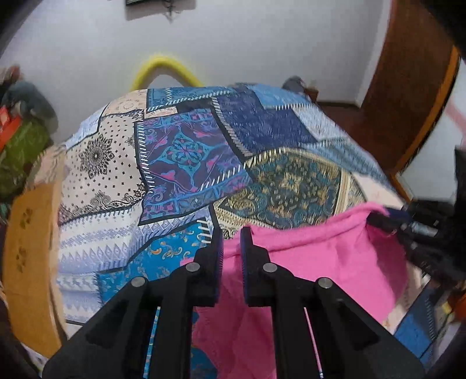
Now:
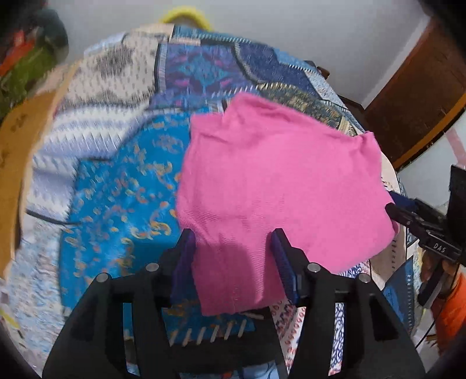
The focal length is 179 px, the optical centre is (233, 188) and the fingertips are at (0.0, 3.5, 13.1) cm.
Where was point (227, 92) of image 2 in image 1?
[215, 180]
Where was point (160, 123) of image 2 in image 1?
[158, 249]
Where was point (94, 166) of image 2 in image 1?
[111, 277]
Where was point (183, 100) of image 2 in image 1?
[173, 203]
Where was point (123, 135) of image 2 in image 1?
[128, 242]
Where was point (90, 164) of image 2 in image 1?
[107, 277]
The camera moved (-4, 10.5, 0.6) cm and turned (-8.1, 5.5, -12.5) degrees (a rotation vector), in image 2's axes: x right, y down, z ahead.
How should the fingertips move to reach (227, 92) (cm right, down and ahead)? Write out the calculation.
Same point in image 1: (215, 180)
Lens distortion: too large to triangulate
Depth by eye ≈ 29.1 cm
Right of the camera ≈ -1.1 cm
Down from the camera ≈ -17.4 cm
Offset = (right, down, depth) - fingertips = (-1.1, -17.4, 29.1) - (0.0, 3.5, 13.1) = (-1.1, -20.9, 16.0) cm
Between the fingers? no
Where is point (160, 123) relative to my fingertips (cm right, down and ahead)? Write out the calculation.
Same point in image 1: (158, 249)
Lens distortion: too large to triangulate
Depth by eye ≈ 19.8 cm
Right of the camera ≈ -9.0 cm
Down from the camera ≈ -8.0 cm
Offset = (right, down, depth) - fingertips = (-9.0, -8.0, 19.8) - (0.0, 3.5, 13.1) = (-9.0, -11.5, 6.7) cm
Between the fingers? no
